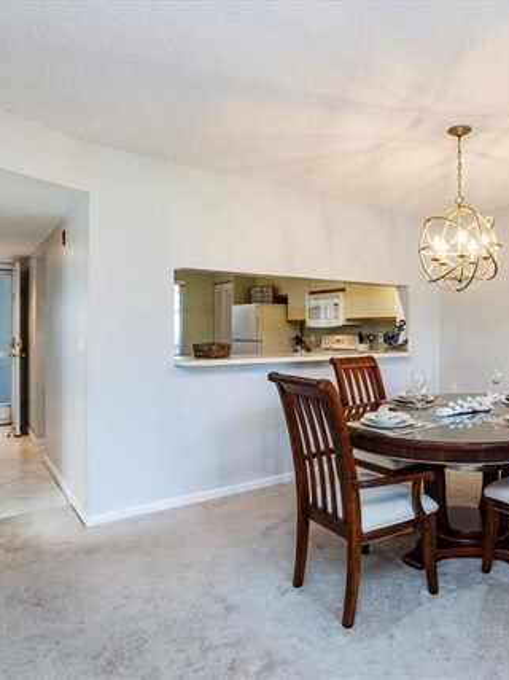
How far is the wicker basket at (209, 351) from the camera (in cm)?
364.1
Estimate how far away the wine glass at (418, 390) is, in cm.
299.6
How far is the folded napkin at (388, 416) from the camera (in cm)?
239.1
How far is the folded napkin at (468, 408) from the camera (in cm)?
264.5
